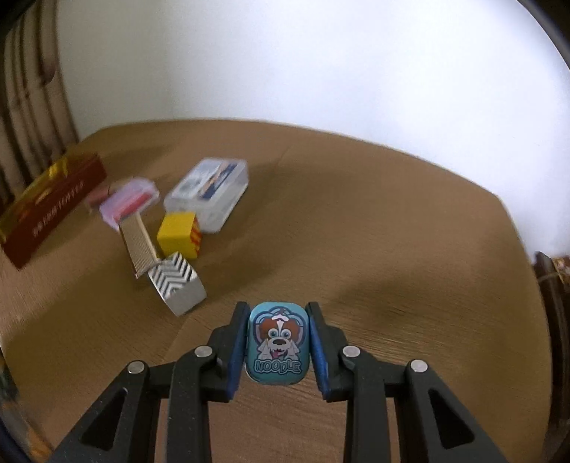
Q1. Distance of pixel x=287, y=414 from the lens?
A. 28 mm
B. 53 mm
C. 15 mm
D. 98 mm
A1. D. 98 mm

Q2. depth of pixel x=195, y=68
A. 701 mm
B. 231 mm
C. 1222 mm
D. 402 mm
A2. D. 402 mm

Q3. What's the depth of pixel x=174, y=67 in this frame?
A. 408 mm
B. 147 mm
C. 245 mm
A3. A. 408 mm

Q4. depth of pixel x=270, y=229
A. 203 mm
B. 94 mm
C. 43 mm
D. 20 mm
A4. A. 203 mm

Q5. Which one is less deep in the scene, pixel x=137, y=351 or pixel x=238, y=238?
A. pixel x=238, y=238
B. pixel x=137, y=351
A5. B. pixel x=137, y=351

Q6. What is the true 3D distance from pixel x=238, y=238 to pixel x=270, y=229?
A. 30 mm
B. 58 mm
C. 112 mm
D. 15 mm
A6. A. 30 mm

